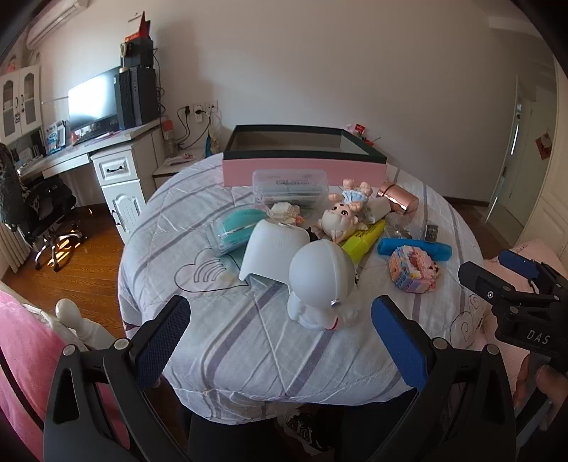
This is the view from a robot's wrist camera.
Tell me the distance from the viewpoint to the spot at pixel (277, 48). Maybe 106.4 centimeters.
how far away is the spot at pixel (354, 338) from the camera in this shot The spot at pixel (354, 338) sits about 14.7 centimeters away.
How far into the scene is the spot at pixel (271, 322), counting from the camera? The depth is 15.9 centimeters.
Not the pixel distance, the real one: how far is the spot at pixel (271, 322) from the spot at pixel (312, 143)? My estimate is 49.6 centimeters.
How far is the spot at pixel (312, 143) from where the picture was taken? About 53.7 centimeters.
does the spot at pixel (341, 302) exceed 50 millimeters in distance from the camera yes
